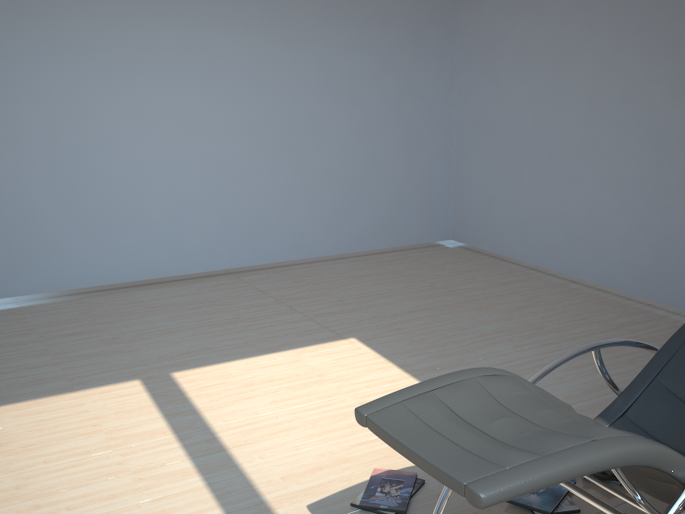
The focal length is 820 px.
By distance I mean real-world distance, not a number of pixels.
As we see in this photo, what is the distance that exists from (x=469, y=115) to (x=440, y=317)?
2560 mm

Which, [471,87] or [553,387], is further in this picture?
[471,87]

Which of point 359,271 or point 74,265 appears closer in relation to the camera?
point 74,265

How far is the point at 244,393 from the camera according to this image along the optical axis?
4398mm

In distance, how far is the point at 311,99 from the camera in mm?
6887

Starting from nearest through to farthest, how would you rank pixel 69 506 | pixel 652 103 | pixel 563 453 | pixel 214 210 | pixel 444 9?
pixel 563 453
pixel 69 506
pixel 652 103
pixel 214 210
pixel 444 9

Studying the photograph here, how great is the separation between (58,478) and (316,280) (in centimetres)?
334

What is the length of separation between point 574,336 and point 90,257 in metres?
3.58

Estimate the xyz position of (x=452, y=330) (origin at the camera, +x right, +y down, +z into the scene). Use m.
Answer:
(0.73, 0.49, 5.40)

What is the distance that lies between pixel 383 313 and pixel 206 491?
2582 mm

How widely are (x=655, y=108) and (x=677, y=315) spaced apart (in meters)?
1.48

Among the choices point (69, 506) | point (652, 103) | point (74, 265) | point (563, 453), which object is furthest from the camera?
point (74, 265)

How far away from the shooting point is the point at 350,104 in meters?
7.09

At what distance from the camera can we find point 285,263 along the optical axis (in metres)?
7.08

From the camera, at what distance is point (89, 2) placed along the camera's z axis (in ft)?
19.2

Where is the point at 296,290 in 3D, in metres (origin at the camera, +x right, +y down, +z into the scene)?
(-0.36, 0.26, 6.35)

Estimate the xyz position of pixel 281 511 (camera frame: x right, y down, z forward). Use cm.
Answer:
(-24, 100, 325)

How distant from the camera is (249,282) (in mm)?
6557

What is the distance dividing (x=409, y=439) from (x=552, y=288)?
4.33 metres

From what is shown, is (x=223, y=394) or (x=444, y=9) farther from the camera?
(x=444, y=9)

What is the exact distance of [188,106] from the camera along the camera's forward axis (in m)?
6.36

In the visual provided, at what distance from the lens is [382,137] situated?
7.32 metres

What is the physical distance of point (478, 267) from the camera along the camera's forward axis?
706cm
